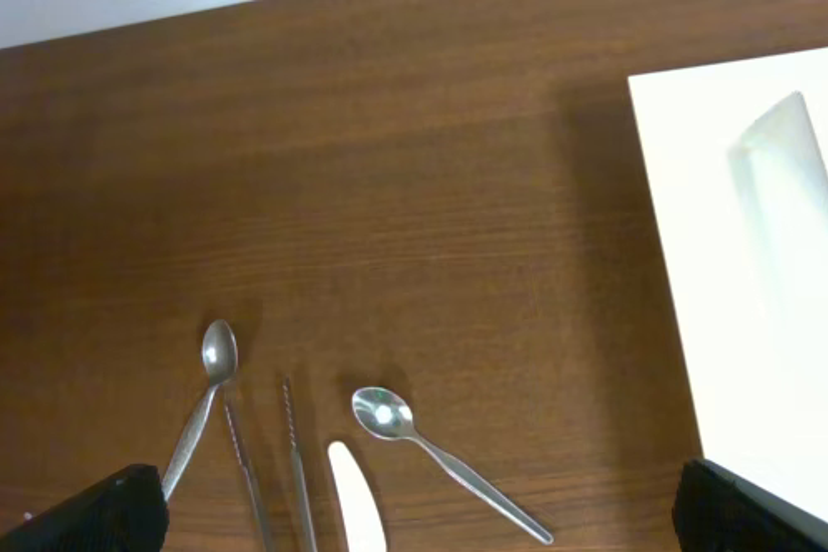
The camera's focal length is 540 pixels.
(1) Numbering them 1 and 2 from the left in this photo, which gets number 1, the small spoon at pixel column 216, row 346 or the utensil at pixel column 379, row 408? Answer in JSON.
Solution: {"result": "the small spoon"}
(2) To set a cup down right next to the small spoon at pixel column 216, row 346, which side of the image should it go on, left or right? Answer in JSON.
Solution: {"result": "left"}
